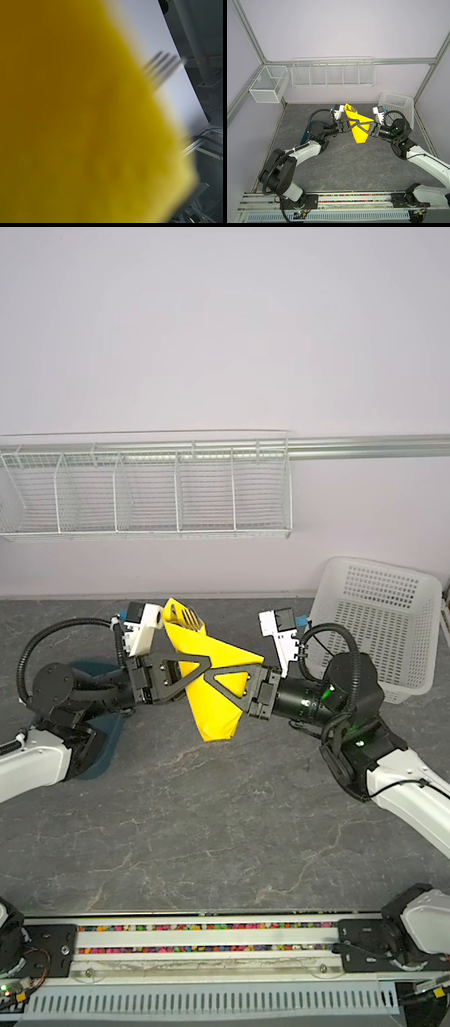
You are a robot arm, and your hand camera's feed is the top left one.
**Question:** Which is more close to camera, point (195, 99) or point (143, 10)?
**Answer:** Point (143, 10)

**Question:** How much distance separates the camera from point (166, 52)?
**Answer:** 84.2 centimetres

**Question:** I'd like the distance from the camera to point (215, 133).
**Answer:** 91.9 centimetres

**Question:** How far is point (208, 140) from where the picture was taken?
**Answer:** 93.8 centimetres

